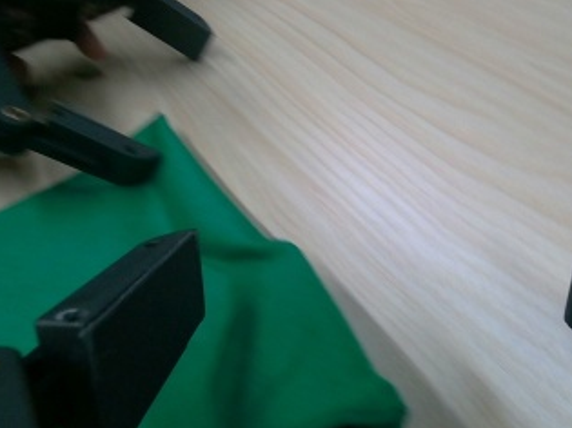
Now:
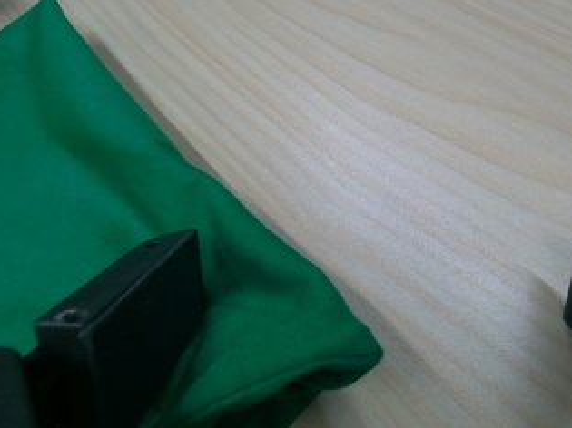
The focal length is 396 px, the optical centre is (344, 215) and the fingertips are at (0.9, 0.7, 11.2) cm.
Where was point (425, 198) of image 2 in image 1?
[510, 250]
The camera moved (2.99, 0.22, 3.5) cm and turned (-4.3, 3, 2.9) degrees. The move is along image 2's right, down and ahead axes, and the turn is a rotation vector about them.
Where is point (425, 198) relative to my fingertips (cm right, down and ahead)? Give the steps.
In image 1: (510, 250)
Lens distortion: small
Without the rotation = (510, 250) rotated by (4.3, -3, -2.9) degrees = (486, 212)
Disparity in x = 486 - 425 = 61 px
Pixels from centre = 486 - 344 = 142 px
Depth = (focal length × move right - pixels from centre × move ahead) / disparity = (396 × 2.99 - 142 × 3.5) / 61 = (1184.04 - 497) / 61 = 687.04 / 61 = 11.3 cm
Right of the camera = (x - centre x) × depth / focal length = (425 - 344) × 11.3 / 396 = 2.3 cm
Down from the camera = (y - centre y) × depth / focal length = (198 - 215) × 11.3 / 396 = -0.5 cm
Offset = (right, down, depth) - fingertips = (2.3, -0.5, 11.3) - (0.9, 0.7, 11.2) = (1.4, -1.2, 0.1) cm
Between the fingers? maybe
